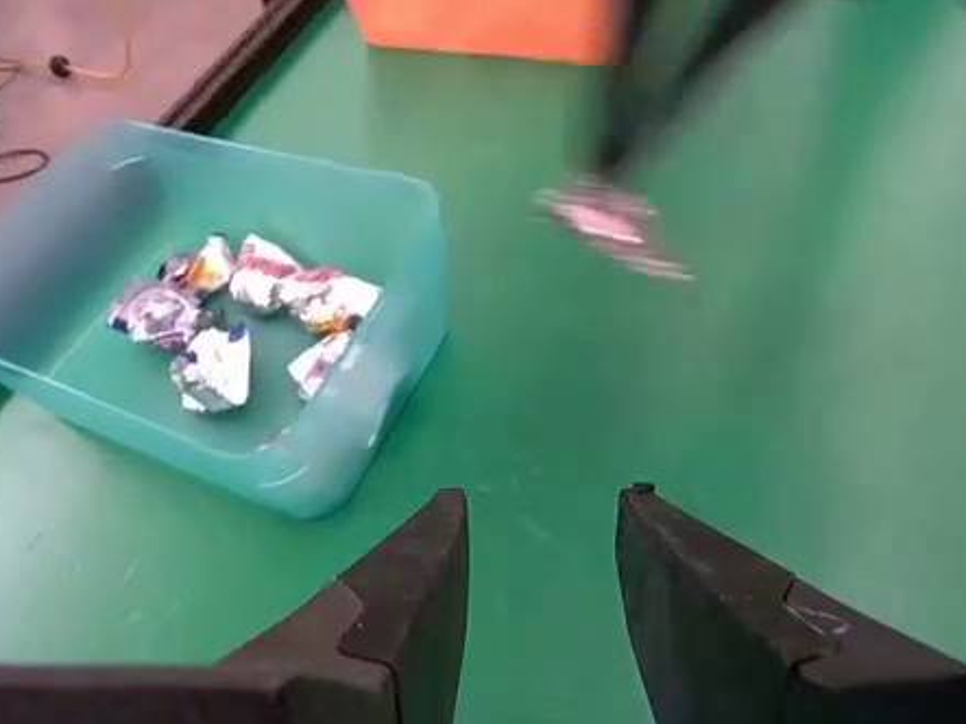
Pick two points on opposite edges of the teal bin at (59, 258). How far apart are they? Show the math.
Actual span ≈ 18.9 cm
Opposite edges: (13, 203), (419, 376)
Apparent span = √((419 − 13)² + (376 − 203)²) = 441 px
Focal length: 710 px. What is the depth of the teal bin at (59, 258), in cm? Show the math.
Depth = focal length × actual span / apparent span = 710 × 18.9 / 441 = 30.4 cm
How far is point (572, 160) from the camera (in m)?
0.357
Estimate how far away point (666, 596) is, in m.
0.084
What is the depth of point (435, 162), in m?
0.372
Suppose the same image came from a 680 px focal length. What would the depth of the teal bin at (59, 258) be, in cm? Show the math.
Depth = focal length × actual span / apparent span = 680 × 18.9 / 441 = 29.1 cm
